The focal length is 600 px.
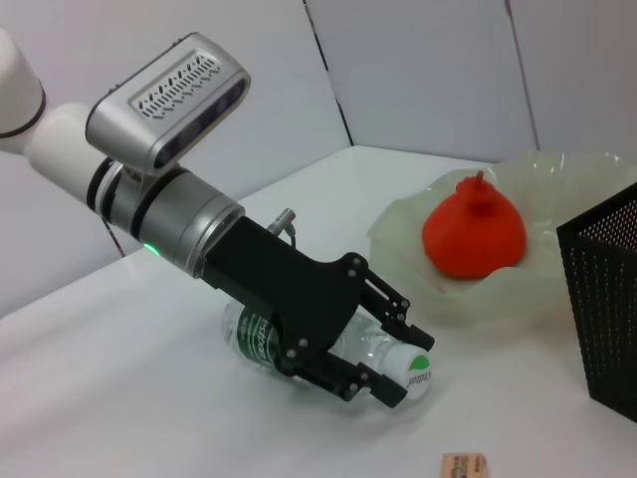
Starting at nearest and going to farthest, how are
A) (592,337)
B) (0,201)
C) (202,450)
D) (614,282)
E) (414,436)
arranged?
(614,282) < (592,337) < (414,436) < (202,450) < (0,201)

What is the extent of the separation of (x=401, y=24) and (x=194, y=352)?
0.467 metres

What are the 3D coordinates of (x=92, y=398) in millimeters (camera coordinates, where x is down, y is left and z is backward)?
(140, 207, -540)

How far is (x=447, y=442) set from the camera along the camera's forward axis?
1.163ft

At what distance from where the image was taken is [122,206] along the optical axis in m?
0.346

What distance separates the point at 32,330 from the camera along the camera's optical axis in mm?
734

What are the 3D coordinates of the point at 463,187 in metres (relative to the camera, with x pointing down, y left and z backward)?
(-0.044, -0.115, -0.502)

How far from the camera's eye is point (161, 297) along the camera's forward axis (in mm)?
693

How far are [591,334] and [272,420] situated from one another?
8.71 inches

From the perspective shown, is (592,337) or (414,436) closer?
(592,337)

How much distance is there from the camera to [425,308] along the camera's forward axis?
490 mm

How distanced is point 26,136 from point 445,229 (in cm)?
31.3

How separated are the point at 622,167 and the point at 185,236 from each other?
0.356 m

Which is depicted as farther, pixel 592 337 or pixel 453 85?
pixel 453 85

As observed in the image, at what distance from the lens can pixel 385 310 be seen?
1.262 ft

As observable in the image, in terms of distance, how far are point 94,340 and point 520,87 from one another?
524 mm

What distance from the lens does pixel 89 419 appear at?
0.510m

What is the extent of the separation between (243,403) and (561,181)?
13.08 inches

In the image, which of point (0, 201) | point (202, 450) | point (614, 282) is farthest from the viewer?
point (0, 201)

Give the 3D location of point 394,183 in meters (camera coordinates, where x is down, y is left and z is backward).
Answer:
(-0.074, -0.089, -0.775)

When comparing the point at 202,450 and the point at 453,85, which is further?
the point at 453,85

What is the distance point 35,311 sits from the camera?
793mm

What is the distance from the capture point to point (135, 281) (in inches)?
30.25
